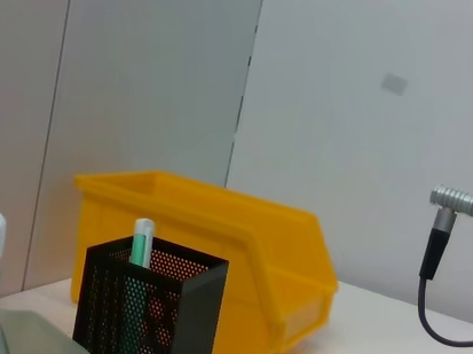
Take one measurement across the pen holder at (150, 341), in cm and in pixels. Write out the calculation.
Actual size ≈ 9.7 cm
Opposite edges: (75, 317), (213, 342)
Apparent size = √((213 − 75)² + (342 − 317)²) = 140 px
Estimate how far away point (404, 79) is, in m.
0.906
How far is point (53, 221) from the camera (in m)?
0.680
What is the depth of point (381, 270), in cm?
92.2
